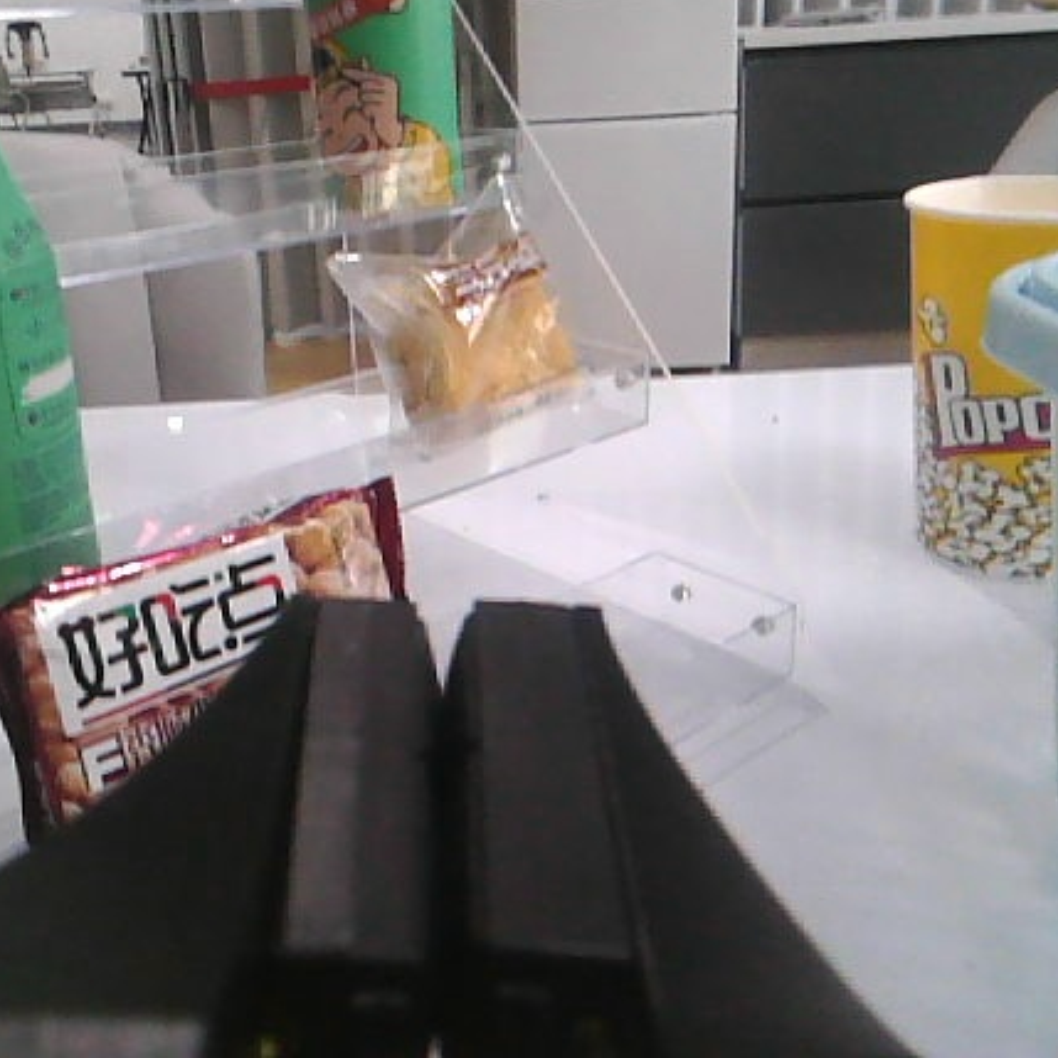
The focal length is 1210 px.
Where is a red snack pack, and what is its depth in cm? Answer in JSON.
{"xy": [102, 662], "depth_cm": 34.3}
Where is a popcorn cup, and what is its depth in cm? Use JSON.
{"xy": [982, 422], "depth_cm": 56.8}
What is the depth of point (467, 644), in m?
0.104
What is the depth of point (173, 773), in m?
0.084
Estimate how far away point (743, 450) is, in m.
0.782
